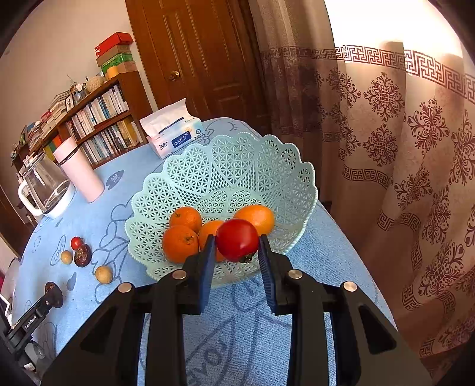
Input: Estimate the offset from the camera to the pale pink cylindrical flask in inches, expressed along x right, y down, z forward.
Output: (-13.7, -1.2, 12.4)
